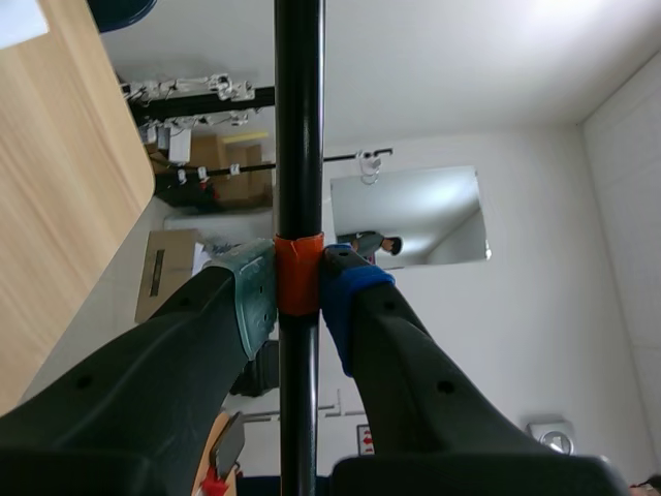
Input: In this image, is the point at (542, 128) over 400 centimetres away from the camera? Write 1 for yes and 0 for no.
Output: 0
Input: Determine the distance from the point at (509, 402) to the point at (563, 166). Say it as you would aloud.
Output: one hundred forty-seven centimetres
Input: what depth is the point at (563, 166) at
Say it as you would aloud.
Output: two hundred forty-nine centimetres
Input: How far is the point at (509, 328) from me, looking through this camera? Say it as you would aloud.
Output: two hundred forty-two centimetres
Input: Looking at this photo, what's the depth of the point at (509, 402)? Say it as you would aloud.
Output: two hundred thirty-seven centimetres
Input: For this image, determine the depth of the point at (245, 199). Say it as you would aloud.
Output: two hundred thirty-four centimetres
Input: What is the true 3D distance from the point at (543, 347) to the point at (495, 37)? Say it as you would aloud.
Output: one hundred seventy-four centimetres
